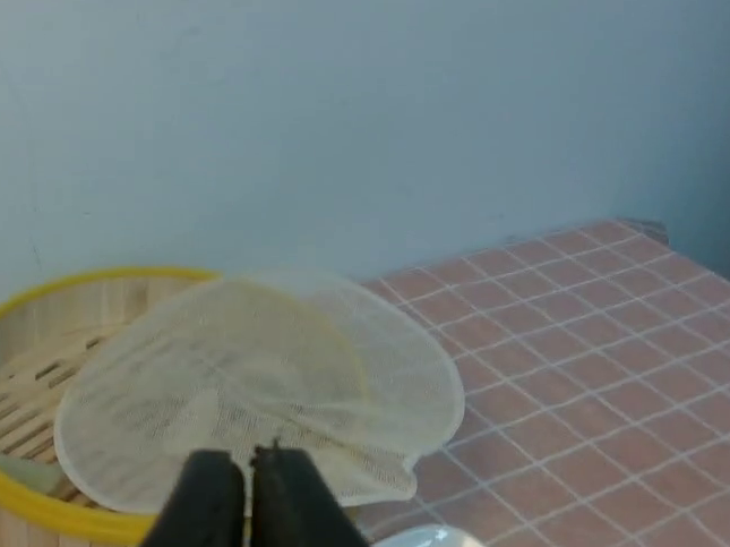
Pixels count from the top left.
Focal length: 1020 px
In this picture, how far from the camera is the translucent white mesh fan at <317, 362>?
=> 66.0 centimetres
